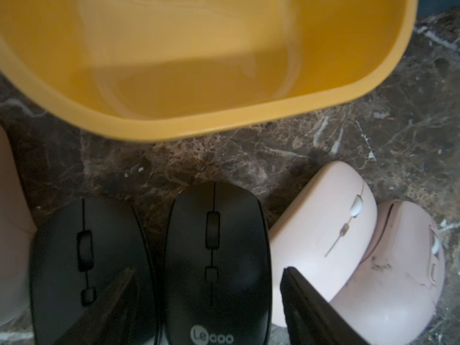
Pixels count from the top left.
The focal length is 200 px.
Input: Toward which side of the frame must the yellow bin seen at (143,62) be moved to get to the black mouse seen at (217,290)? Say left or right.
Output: Right
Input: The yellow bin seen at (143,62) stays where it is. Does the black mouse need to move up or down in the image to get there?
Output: Up
